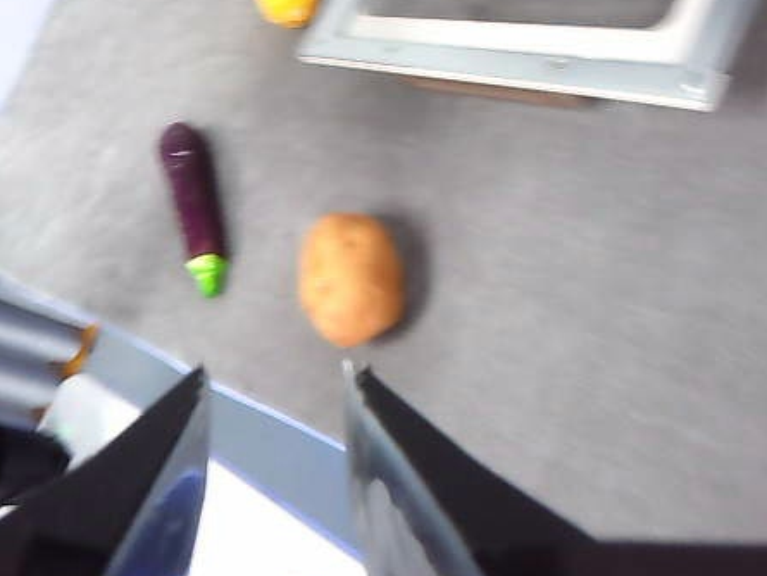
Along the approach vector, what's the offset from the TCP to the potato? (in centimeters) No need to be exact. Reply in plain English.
About 32 centimetres along the axis.
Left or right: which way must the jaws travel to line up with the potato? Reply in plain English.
The potato? right.
